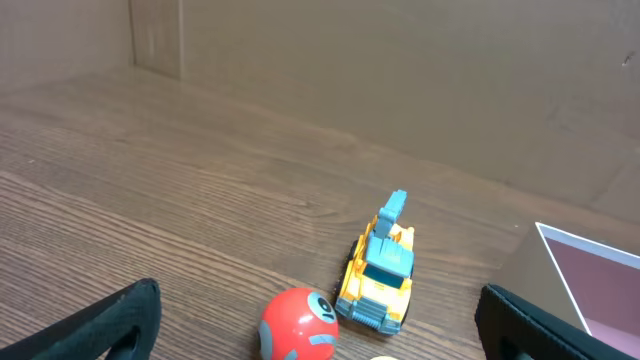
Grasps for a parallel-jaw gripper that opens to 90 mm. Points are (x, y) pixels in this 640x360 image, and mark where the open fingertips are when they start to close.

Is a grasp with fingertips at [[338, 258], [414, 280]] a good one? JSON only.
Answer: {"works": true}

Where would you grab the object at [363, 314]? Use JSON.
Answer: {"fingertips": [[344, 260], [419, 290]]}

